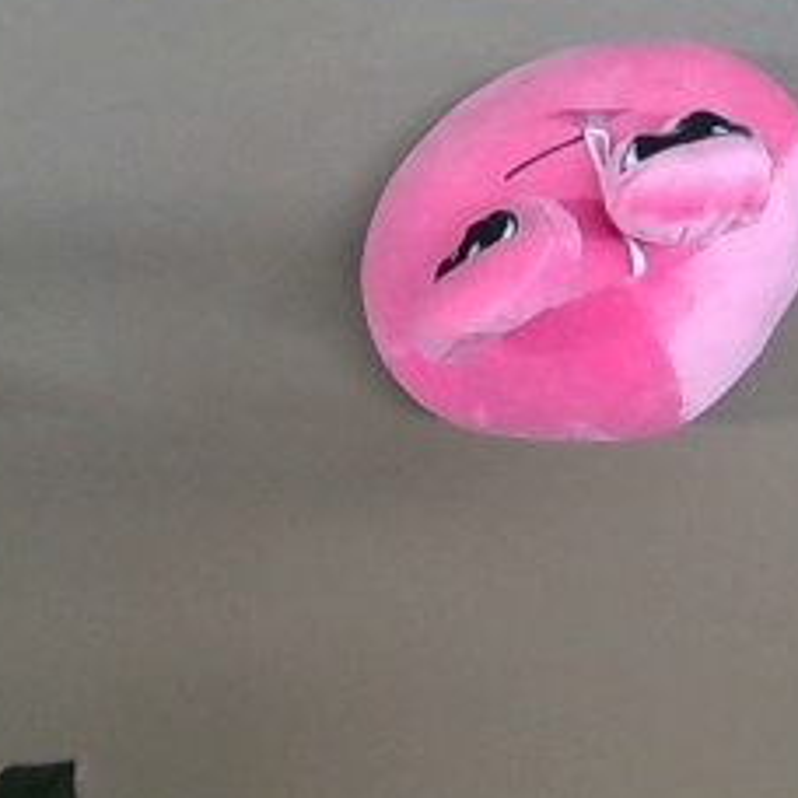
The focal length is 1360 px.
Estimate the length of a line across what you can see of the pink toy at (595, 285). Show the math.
True span ≈ 15.5 cm
Endpoints: (595, 47), (595, 439)
Span in the image = 439 - 47 = 392 px
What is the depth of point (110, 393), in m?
0.63
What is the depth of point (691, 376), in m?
0.50
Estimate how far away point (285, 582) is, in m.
0.65
